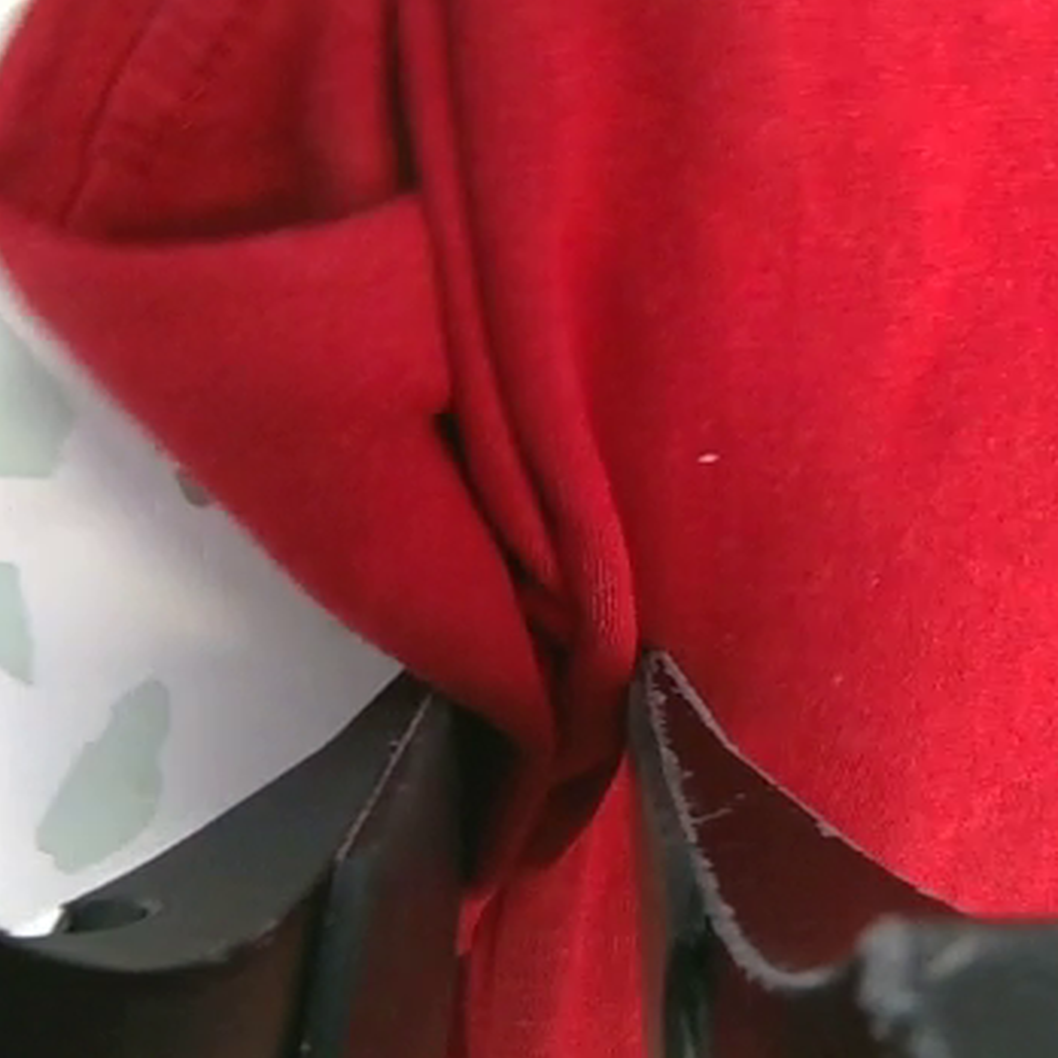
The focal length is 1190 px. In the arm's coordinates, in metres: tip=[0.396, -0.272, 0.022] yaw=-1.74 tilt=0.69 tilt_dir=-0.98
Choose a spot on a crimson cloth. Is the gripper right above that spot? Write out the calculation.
Crimson cloth: pixel (907, 232)
Going straight down, the gripper lands at: (547, 667)
Gap right in the image ≈ 0.034 m
Gap up in the image ≈ 0.055 m
Image right, in the arm's axes = (cos(yaw), sin(yaw)) = (cos(-1.74), sin(-1.74)) = (-0.168, -0.986)
Image up, in the arm's axes = (-sin(yaw), cos(yaw)) = (0.986, -0.168)
Move = gap right * image right + gap up * image up = 0.034 * (-0.168, -0.986) + 0.055 * (0.986, -0.168) = (0.049, -0.043) m
Goal = tip + move = (0.396, -0.272) + (0.049, -0.043) = (0.445, -0.315) m
Distance to move = sqrt(0.049^2 + (-0.043)^2) = 0.065 m
Lined up (within 0.02 m)? 0.065 >= 0.02, so no
